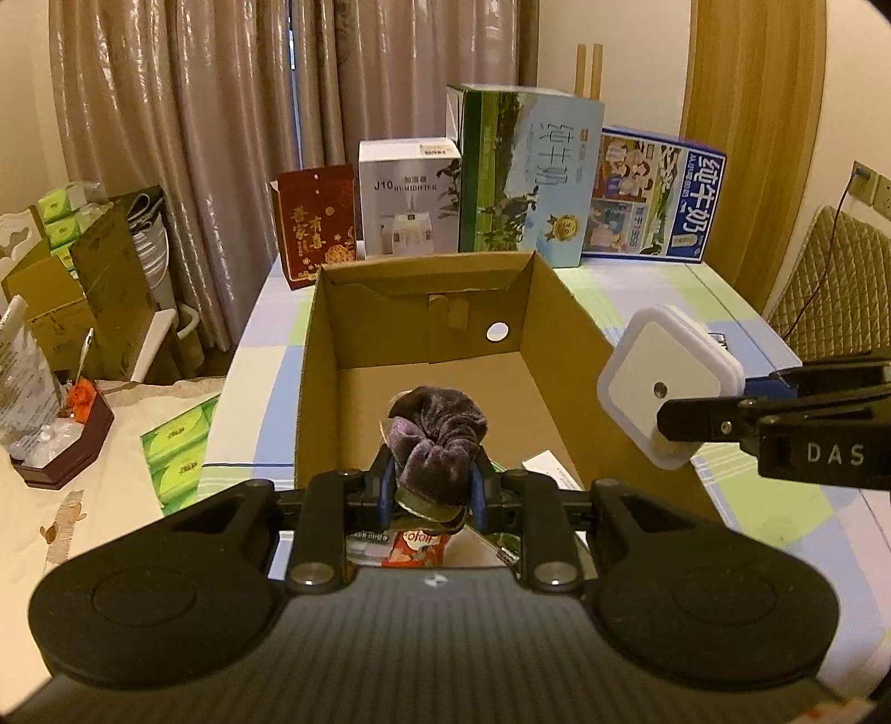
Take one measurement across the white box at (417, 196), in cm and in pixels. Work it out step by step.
True size ≈ 13.2 cm
Edges: (360, 199), (459, 195)
Apparent size = sqrt((459 - 360)^2 + (199 - 195)^2) = 99 px
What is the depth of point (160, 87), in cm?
95.5
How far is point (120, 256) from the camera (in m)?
0.904
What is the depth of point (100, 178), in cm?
115.4
